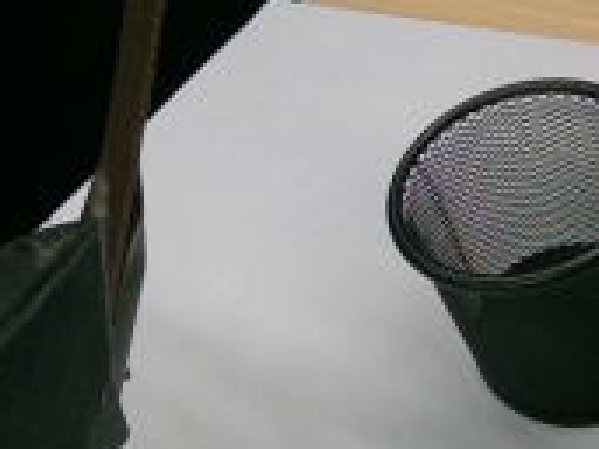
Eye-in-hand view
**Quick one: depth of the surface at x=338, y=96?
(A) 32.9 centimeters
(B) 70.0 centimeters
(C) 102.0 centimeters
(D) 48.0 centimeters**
D

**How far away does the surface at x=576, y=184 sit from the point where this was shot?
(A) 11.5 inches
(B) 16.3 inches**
A

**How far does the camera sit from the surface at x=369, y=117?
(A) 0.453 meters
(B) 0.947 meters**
A

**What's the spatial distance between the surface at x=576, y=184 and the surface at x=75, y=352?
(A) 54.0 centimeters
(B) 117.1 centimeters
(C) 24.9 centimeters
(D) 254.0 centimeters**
C

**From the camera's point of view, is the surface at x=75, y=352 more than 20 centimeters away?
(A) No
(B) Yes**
A

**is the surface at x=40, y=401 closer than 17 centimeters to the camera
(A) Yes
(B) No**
A

